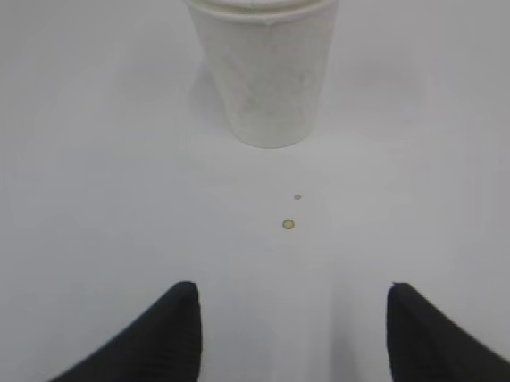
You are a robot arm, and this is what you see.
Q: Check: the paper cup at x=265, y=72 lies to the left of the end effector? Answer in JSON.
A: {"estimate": true}
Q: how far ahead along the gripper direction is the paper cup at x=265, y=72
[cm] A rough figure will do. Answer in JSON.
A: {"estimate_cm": 11}
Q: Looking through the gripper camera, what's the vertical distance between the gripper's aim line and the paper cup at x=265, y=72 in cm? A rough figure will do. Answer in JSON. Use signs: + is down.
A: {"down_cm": -5}
